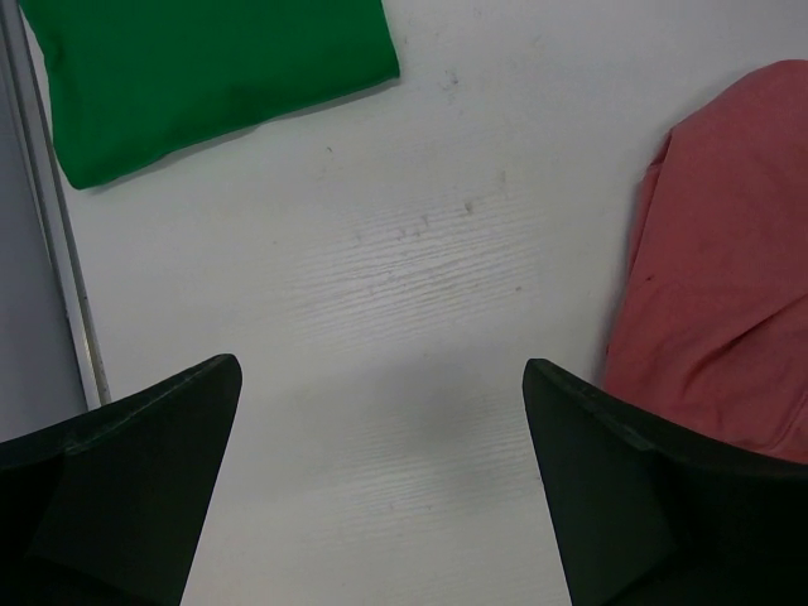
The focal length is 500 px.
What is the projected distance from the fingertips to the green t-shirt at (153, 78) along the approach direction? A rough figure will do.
24 centimeters.
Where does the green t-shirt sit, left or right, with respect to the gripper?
Left.
